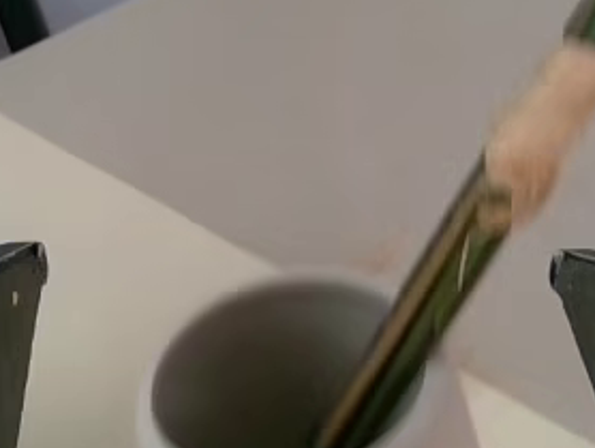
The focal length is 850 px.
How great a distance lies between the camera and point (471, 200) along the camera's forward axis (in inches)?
5.30

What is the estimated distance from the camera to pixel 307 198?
442 millimetres

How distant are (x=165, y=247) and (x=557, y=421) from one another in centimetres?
20.8

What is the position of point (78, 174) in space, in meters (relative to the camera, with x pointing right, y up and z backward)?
(-0.134, 0.030, -0.510)

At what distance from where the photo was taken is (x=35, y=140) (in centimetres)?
56.6

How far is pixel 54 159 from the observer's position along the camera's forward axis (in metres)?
0.534

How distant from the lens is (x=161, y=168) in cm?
49.9

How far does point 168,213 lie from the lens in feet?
1.487

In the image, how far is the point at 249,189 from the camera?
1.506ft

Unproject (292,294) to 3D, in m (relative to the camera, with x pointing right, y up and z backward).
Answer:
(-0.001, -0.014, -0.169)

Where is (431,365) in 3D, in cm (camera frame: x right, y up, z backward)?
(2.3, -2.5, -15.2)

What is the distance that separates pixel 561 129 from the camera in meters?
0.126

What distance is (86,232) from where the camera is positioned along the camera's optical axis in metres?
0.452
